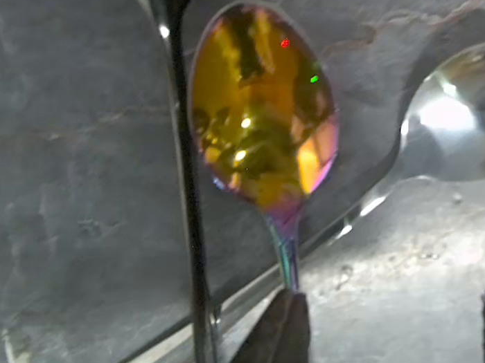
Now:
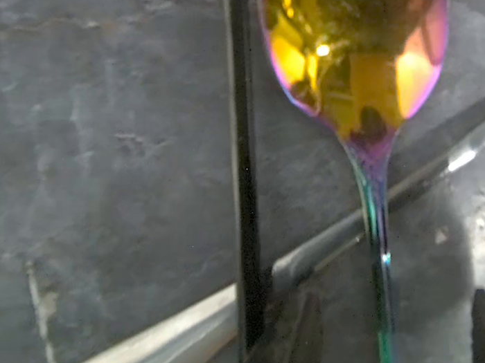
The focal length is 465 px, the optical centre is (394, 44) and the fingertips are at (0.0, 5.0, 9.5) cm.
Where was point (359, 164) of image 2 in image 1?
[276, 229]
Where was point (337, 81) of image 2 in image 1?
[254, 171]
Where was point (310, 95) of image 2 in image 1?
[234, 182]
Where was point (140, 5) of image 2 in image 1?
[95, 119]
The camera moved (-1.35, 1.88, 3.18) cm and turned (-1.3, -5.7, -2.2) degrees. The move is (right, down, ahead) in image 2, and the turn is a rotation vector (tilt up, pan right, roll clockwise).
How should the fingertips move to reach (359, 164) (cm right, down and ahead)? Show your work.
In image 1: (276, 229)
Lens distortion: small, but non-square pixels can throw off triangulation
Depth: about 9.2 cm
Right of the camera: about -0.7 cm
Down from the camera: about 2.2 cm
From the fingertips = (right, down, depth) - fingertips = (-0.7, 2.2, 9.2) - (0.0, 5.0, 9.5) = (-0.7, -2.8, -0.3) cm
Between the fingers? no
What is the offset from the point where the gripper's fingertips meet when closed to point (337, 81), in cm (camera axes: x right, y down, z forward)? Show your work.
In image 1: (254, 171)
Lens distortion: small, but non-square pixels can throw off triangulation
Depth: about 8.4 cm
Right of the camera = (x - centre x) * depth / focal length = (337 - 394) * 8.4 / 465 = -1.0 cm
Down from the camera = (y - centre y) * depth / focal length = (81 - 44) * 8.4 / 465 = 0.7 cm
From the fingertips = (right, down, depth) - fingertips = (-1.0, 0.7, 8.4) - (0.0, 5.0, 9.5) = (-1.0, -4.3, -1.1) cm
Between the fingers? no
